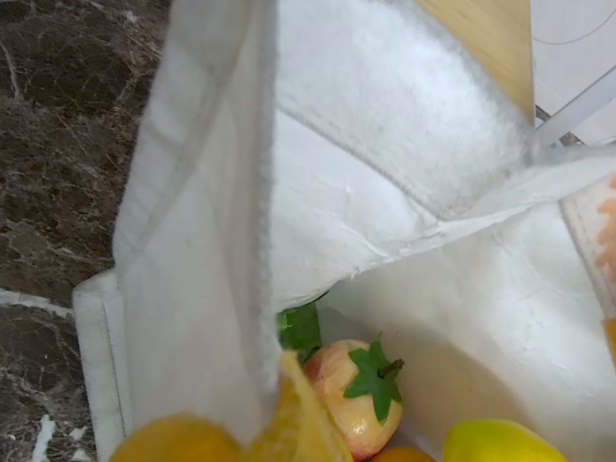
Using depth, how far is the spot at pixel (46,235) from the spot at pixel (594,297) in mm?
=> 276 mm
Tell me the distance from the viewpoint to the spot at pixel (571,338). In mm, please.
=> 159 mm
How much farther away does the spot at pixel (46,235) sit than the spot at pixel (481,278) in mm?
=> 92 mm
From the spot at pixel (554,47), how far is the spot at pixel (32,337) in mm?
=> 549 mm
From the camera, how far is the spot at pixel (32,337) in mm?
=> 246 mm
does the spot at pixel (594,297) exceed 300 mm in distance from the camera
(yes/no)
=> No
